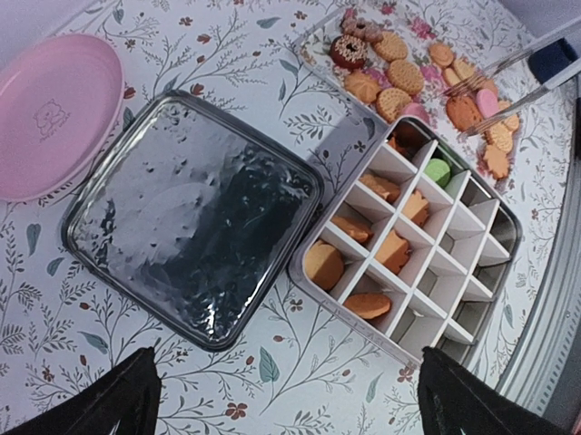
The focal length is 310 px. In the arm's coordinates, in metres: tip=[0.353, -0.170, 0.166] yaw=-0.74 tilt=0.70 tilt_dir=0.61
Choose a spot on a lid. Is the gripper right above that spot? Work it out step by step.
Lid: pixel (191, 217)
Where the gripper would land: (254, 318)
Offset right in the image ≈ -0.056 m
Offset up in the image ≈ 0.085 m
Image right, in the arm's axes = (cos(yaw), sin(yaw)) = (cos(-0.74), sin(-0.74)) = (0.738, -0.674)
Image up, in the arm's axes = (-sin(yaw), cos(yaw)) = (0.674, 0.738)
Move = offset right * image right + offset up * image up = -0.056 * (0.738, -0.674) + 0.085 * (0.674, 0.738) = (0.016, 0.100) m
Goal = tip + move = (0.353, -0.170) + (0.016, 0.100) = (0.369, -0.070) m
Distance to move = sqrt(0.016^2 + 0.100^2) = 0.101 m
Lined up (within 0.02 m)? 0.101 >= 0.02, so no
